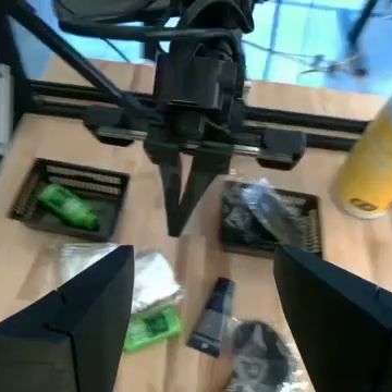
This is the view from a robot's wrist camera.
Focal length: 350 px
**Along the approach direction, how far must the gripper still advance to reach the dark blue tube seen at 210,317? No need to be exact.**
In the gripper's forward direction, the gap from the tips to the dark blue tube seen at 210,317 measures 293 mm.

